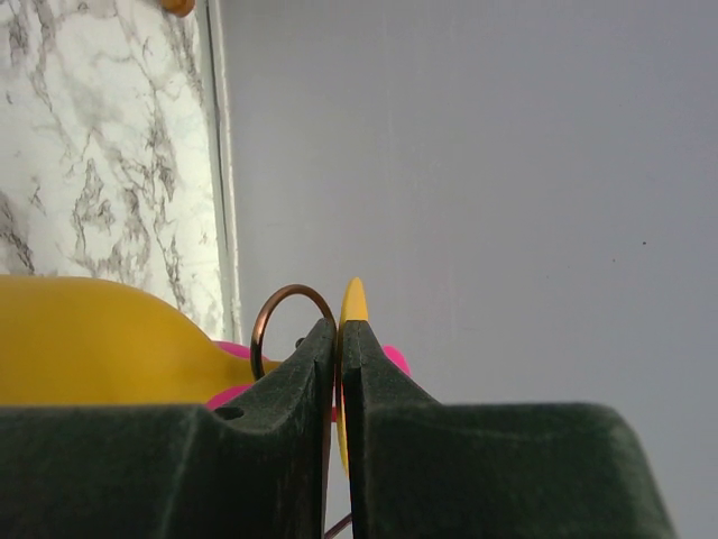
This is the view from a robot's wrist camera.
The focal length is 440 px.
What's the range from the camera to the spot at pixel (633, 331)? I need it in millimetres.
438 millimetres
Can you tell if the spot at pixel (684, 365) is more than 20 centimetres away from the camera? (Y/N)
Y
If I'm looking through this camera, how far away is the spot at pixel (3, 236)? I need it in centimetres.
36.5 centimetres
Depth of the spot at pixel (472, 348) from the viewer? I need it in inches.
20.0 inches
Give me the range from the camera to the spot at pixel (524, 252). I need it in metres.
0.474 metres
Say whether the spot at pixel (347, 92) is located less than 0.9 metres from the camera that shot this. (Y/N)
Y
